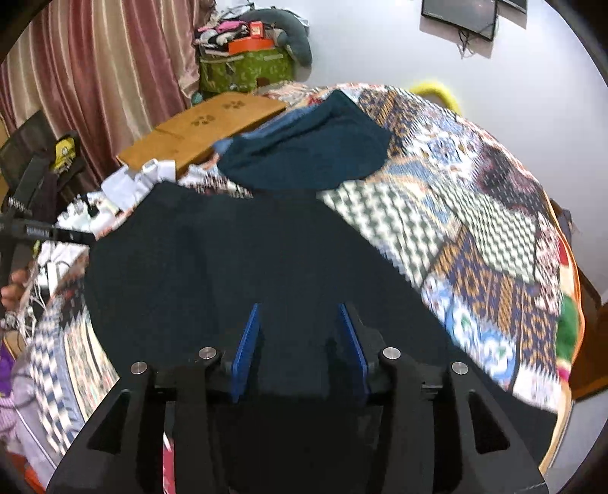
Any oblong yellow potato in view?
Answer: no
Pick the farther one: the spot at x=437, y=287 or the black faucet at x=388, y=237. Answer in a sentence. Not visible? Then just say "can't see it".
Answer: can't see it
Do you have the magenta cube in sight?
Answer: no
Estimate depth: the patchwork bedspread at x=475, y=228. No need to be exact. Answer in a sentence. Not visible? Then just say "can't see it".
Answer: The patchwork bedspread at x=475, y=228 lies at roughly 30 cm from the camera.
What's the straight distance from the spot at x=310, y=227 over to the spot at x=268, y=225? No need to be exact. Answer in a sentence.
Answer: The 3D distance between the spot at x=310, y=227 and the spot at x=268, y=225 comes to 4 cm.
